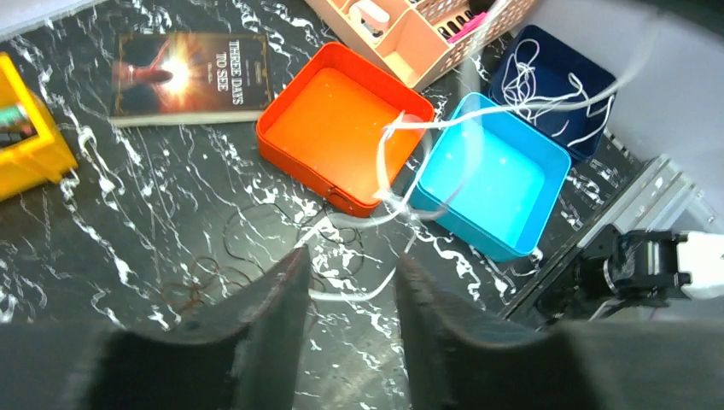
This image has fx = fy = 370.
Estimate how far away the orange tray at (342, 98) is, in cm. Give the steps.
Actual span ≈ 19.6 cm
Opposite edges: (304, 183), (381, 69)
Apparent span = √((381 - 304)² + (183 - 69)²) = 138 px
Depth = focal length × actual span / apparent span = 370 × 19.6 / 138 = 52.6 cm
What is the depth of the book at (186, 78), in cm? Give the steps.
Actual span ≈ 20.3 cm
Opposite edges: (112, 80), (268, 77)
Apparent span = √((268 - 112)² + (80 - 77)²) = 156 px
Depth = focal length × actual span / apparent span = 370 × 20.3 / 156 = 48.1 cm
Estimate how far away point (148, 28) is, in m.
0.528
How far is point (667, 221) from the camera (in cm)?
60.8
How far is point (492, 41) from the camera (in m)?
0.647
